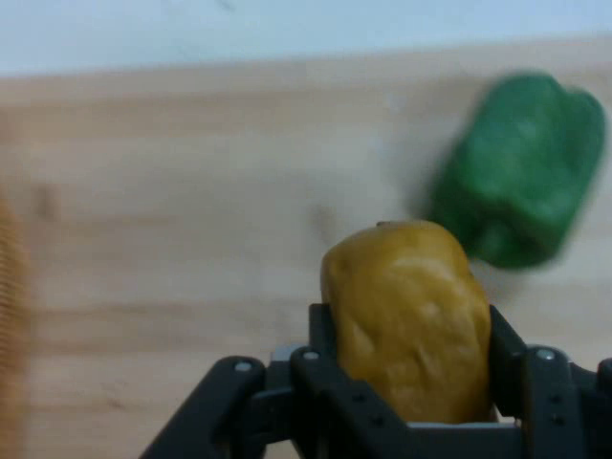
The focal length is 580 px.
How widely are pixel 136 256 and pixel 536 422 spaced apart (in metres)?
0.250

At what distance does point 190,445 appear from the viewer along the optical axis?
101 mm

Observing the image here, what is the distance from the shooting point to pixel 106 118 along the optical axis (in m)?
0.336

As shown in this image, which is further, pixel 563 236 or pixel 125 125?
pixel 125 125

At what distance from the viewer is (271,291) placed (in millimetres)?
304

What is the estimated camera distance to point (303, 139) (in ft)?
1.071

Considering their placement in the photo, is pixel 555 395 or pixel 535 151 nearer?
pixel 555 395

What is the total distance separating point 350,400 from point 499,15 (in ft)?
0.987

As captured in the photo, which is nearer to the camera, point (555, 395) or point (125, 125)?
point (555, 395)

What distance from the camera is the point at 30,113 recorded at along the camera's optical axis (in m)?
0.339

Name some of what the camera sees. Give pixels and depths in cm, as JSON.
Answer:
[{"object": "potato", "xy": [410, 318], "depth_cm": 15.2}, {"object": "pepper", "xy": [521, 171], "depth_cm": 25.1}]

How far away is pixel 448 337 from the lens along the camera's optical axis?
15.0cm

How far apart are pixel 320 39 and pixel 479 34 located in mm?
92

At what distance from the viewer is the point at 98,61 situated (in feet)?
1.146

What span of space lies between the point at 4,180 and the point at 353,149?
0.197 metres

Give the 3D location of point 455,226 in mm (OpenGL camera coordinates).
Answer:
(73, 1, -283)

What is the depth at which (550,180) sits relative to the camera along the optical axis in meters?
0.252

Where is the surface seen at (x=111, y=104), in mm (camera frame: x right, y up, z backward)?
(-113, 72, -339)
